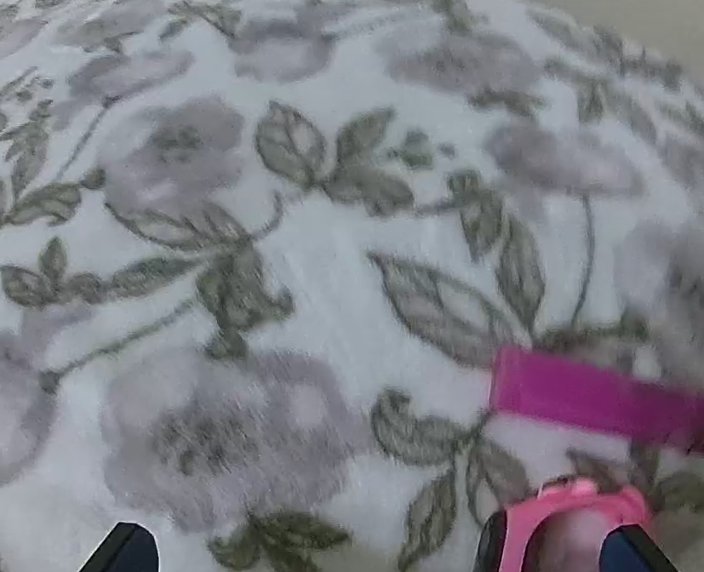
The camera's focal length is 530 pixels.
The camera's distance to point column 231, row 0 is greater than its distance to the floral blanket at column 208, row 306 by 4 inches.
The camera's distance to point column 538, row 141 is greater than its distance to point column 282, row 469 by 3 inches.
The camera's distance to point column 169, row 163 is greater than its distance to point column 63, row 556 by 3 inches.
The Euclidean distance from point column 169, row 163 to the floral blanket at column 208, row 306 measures 3 inches.
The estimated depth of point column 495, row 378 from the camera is 6 inches.
